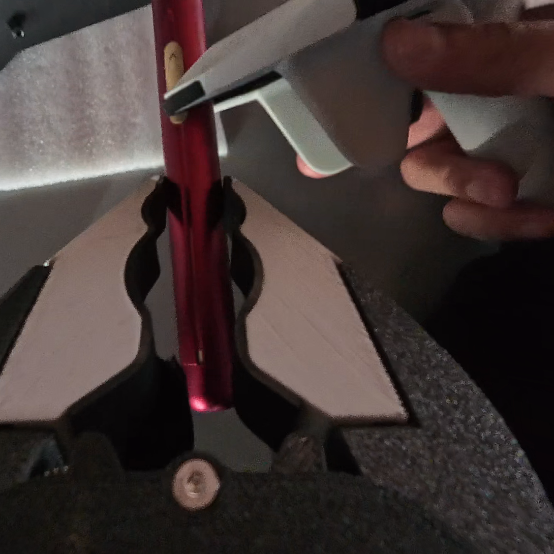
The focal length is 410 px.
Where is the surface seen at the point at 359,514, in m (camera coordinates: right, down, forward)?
(0.009, 0.027, 0.056)

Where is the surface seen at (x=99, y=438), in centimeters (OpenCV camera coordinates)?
(-2.6, 2.3, 6.0)

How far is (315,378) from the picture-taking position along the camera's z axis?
0.075m

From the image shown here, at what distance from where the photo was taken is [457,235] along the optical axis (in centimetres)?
21.4

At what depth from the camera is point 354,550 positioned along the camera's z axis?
0.053 metres

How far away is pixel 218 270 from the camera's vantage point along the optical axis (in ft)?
0.455

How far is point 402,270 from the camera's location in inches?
8.09

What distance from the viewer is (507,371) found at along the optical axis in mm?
182

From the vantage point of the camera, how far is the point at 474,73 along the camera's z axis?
0.405 ft

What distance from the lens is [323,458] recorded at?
6.6 centimetres

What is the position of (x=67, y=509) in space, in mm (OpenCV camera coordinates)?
(-26, 27, 50)

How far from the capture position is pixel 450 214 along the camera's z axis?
0.184 meters
